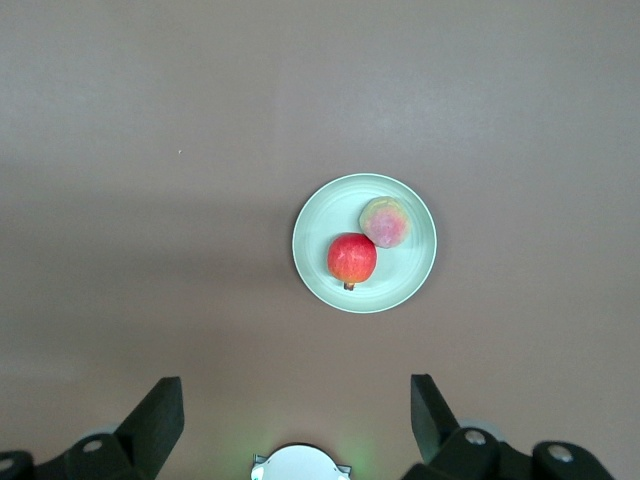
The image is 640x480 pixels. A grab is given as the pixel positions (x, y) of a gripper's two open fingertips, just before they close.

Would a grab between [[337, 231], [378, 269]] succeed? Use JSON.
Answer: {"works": true}

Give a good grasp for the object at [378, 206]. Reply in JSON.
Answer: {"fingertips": [[339, 231], [379, 266]]}

